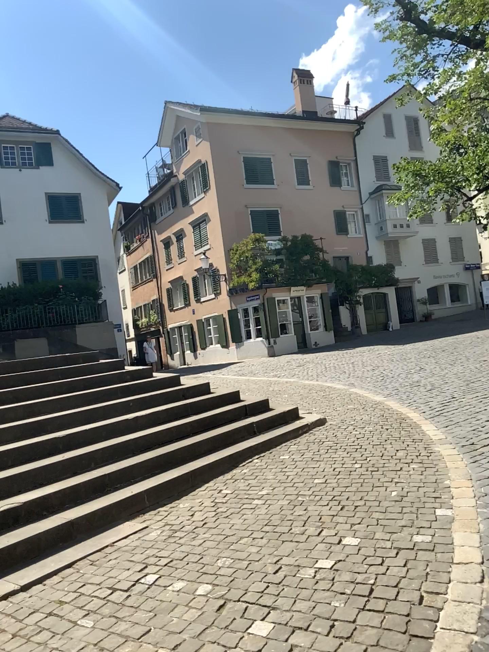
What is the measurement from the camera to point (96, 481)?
4.56 meters

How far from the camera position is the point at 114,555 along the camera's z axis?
3.45 m

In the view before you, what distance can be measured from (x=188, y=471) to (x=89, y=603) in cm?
212

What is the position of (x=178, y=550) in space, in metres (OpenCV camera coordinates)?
(-0.42, 1.41, 3.39)

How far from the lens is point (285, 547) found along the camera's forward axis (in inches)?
128

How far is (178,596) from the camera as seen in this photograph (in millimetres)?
2822

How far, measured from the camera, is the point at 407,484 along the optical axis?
4137mm

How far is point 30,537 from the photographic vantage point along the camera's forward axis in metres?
3.69

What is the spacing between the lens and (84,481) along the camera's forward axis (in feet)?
14.8

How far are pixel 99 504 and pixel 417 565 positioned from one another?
249 cm

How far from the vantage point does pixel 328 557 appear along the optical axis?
10.0 ft

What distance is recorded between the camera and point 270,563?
3070mm

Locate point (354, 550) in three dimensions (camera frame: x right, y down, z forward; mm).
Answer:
(623, 1298, 3119)

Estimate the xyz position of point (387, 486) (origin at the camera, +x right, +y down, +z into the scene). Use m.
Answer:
(1.08, 1.24, 4.16)
